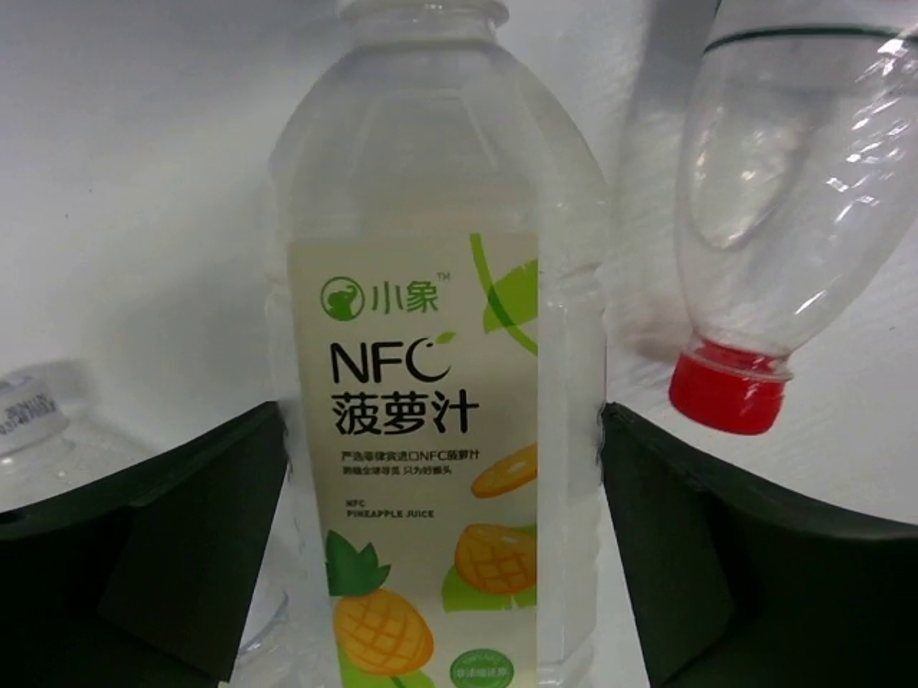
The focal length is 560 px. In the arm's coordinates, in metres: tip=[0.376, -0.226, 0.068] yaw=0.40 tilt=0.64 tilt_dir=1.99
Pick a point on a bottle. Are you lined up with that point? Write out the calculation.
Bottle: pixel (798, 201)
Spot straight below the gripper: (439, 414)
Error right in the image ≈ 0.094 m
Error up in the image ≈ 0.054 m
Image right, in the arm's axes = (cos(yaw), sin(yaw)) = (cos(0.40), sin(0.40)) = (0.921, 0.389)
Image up, in the arm's axes = (-sin(yaw), cos(yaw)) = (-0.389, 0.921)
Move = error right * image right + error up * image up = 0.094 * (0.921, 0.389) + 0.054 * (-0.389, 0.921) = (0.066, 0.086) m
Target = tip + move = (0.376, -0.226) + (0.066, 0.086) = (0.442, -0.140) m
Length of the move = sqrt(0.066^2 + 0.086^2) = 0.108 m
Lined up (within 0.02 m)? 0.108 >= 0.02, so no
